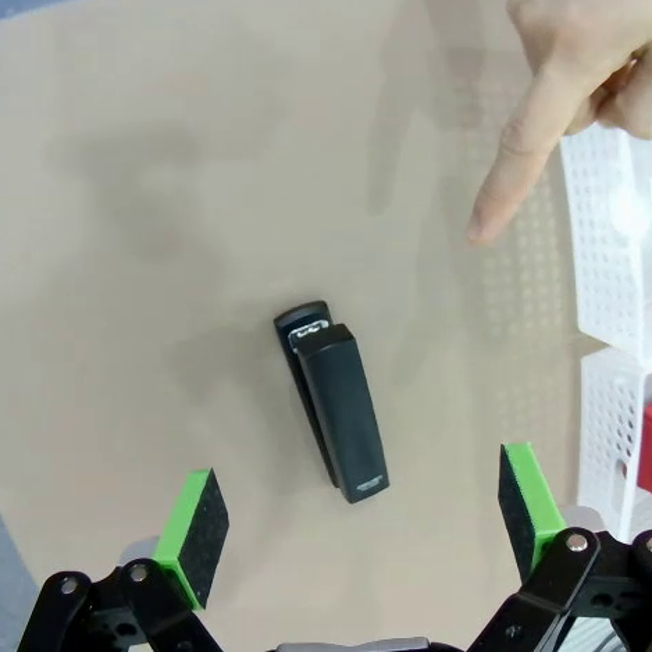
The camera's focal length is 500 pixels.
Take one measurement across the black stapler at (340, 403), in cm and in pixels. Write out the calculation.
Actual size: about 11.8 cm
Opposite edges: (304, 305), (373, 493)
Size in pixels = sqrt((373 - 304)^2 + (493 - 305)^2) = 200 px
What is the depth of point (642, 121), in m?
0.17
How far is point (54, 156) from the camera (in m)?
0.24
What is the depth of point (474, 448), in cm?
35.1
